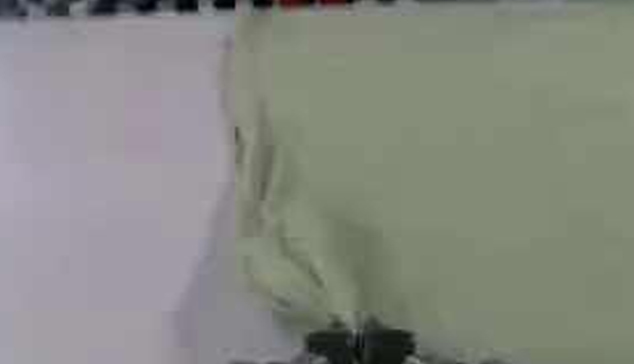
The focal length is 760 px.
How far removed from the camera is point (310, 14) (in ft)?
2.014

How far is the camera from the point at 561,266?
1.075 ft

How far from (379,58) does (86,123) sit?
0.206 metres

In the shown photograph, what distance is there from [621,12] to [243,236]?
413 mm

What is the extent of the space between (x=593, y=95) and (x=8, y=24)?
0.458 meters

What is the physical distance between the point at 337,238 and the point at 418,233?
1.50 inches

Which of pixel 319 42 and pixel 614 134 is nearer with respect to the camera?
pixel 614 134

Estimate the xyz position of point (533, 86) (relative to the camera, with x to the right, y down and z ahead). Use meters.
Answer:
(0.140, -0.062, 0.492)

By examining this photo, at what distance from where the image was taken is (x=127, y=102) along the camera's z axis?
480 mm

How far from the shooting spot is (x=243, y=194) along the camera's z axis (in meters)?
0.375

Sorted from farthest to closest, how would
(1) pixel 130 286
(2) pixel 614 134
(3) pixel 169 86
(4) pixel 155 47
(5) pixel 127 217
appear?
(4) pixel 155 47, (3) pixel 169 86, (2) pixel 614 134, (5) pixel 127 217, (1) pixel 130 286

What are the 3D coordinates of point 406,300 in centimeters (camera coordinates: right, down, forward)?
(3.6, 4.8, 31.1)

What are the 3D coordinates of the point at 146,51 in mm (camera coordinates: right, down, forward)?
(-126, -97, 560)

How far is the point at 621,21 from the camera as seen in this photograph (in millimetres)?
587

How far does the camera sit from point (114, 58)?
548 mm

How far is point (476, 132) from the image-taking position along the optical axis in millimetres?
436

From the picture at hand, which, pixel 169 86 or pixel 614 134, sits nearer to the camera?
pixel 614 134

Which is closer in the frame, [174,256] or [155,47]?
[174,256]

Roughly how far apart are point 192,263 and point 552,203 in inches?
6.83

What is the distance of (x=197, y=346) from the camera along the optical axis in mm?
287

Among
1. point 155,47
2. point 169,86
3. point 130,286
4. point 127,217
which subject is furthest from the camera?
point 155,47

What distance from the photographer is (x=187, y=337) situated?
292 mm

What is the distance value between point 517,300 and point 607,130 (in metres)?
0.171
